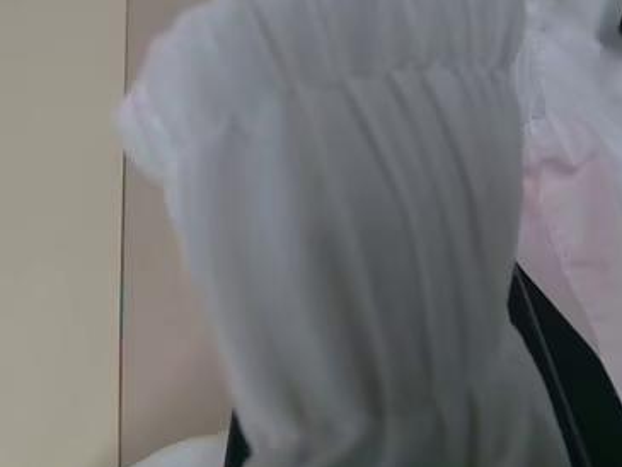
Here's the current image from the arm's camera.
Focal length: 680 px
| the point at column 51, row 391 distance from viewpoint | 29.3 cm |
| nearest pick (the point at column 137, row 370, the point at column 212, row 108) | The point at column 212, row 108 |
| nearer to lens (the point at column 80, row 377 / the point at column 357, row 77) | The point at column 357, row 77 |
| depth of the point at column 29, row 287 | 32.2 cm |
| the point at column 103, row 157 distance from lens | 34.1 cm |
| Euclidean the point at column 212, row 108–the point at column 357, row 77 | 1.5 cm |
